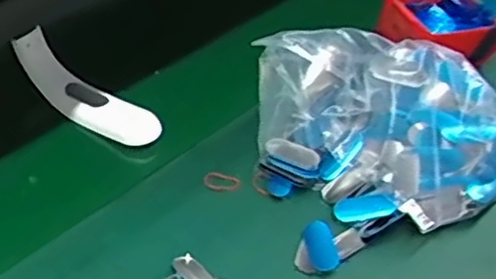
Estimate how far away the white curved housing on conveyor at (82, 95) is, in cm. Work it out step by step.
Opposite edges: (11, 40), (148, 145)
True size ≈ 19.7 cm
Size in the image = sqrt((148 - 11)^2 + (145 - 40)^2) = 173 px
Focal length ≈ 660 px
Depth = focal length * true size / size in the image = 660 * 19.7 / 173 = 75.2 cm
